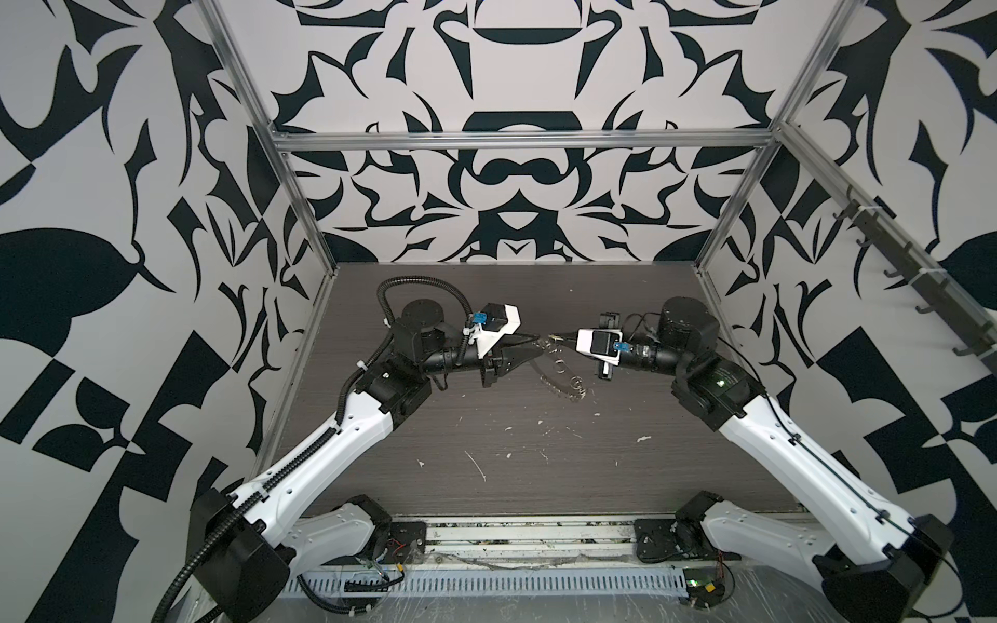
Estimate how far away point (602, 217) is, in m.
1.154
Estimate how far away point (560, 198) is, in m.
1.097
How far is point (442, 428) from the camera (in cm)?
90.7
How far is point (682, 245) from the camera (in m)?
1.218
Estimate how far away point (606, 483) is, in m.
0.822
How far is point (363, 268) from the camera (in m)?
1.239
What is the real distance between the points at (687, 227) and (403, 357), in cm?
97.9
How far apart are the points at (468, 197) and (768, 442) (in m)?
0.883
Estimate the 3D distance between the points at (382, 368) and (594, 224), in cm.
81.9
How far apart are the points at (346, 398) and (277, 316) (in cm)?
62.0
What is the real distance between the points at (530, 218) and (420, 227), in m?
0.326
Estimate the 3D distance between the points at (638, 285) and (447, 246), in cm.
60.7
